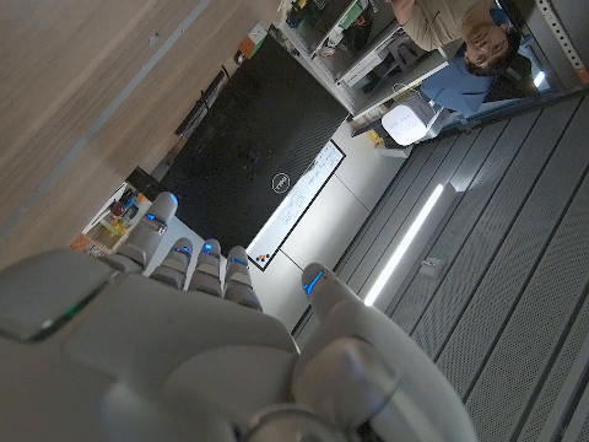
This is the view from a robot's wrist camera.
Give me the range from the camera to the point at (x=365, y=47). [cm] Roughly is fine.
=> 208 cm
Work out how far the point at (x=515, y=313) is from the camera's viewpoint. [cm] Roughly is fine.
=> 137 cm
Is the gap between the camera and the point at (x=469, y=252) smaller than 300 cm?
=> yes
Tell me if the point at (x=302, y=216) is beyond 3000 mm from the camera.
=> no
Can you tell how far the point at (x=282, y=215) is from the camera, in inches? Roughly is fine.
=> 84 in
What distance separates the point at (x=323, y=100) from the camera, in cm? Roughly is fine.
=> 89 cm
